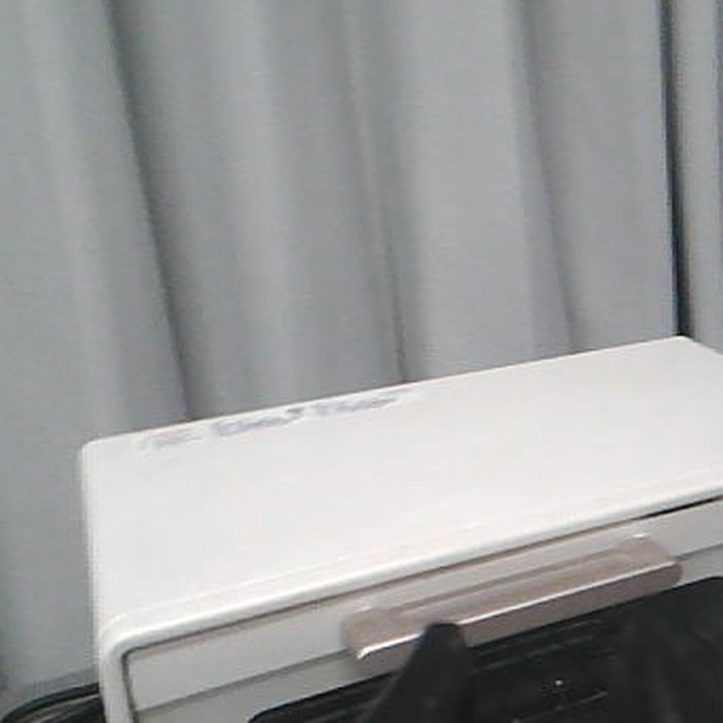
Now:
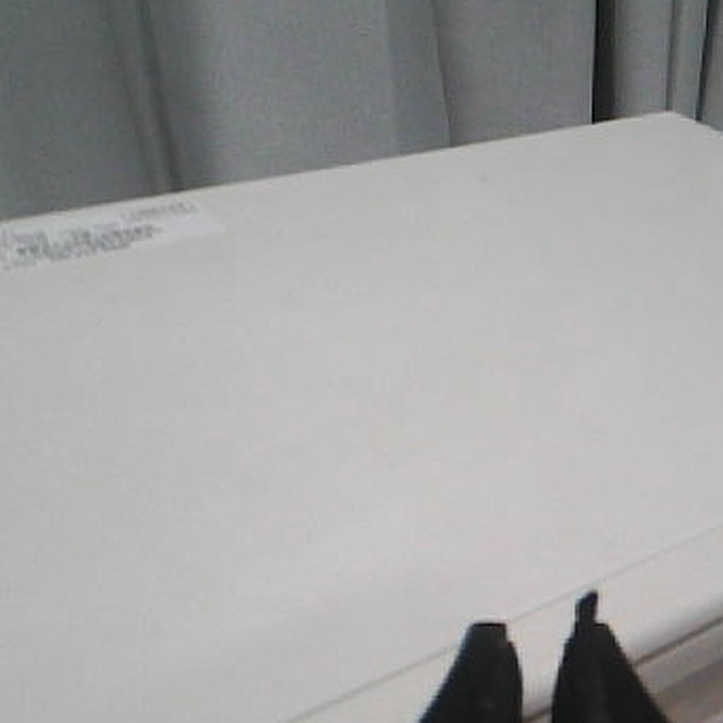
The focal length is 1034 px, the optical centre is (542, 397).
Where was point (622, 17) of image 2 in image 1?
[690, 282]
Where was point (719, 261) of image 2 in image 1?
[665, 407]
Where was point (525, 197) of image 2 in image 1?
[577, 382]
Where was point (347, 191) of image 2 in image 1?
[486, 382]
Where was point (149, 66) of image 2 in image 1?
[392, 326]
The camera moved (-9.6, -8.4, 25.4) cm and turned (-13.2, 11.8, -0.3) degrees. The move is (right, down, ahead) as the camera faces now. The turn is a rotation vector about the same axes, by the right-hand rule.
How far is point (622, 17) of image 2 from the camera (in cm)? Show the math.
In image 1: (690, 282)
Lens distortion: small
Corrected for the turn = (690, 282) rotated by (13.2, -11.8, 0.3) degrees = (478, 31)
Shift in x = 478 - 622 = -144 px
Pixels from centre = 478 - 542 = -64 px
Depth = (focal length * move right - pixels from centre * move ahead) / shift = (1034 * (-9.6) - (-64) * 25.4) / (-144) = (-9926.4 - (-1625.6)) / (-144) = -8300.8 / (-144) = 57.6 cm
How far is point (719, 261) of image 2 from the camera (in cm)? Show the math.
In image 1: (665, 407)
Lens distortion: small
Corrected for the turn = (665, 407) rotated by (13.2, -11.8, 0.3) degrees = (451, 165)
Shift in x = 451 - 719 = -268 px
Pixels from centre = 451 - 542 = -91 px
Depth = (focal length * move right - pixels from centre * move ahead) / shift = (1034 * (-9.6) - (-91) * 25.4) / (-268) = (-9926.4 - (-2311.4)) / (-268) = -7615 / (-268) = 28.4 cm
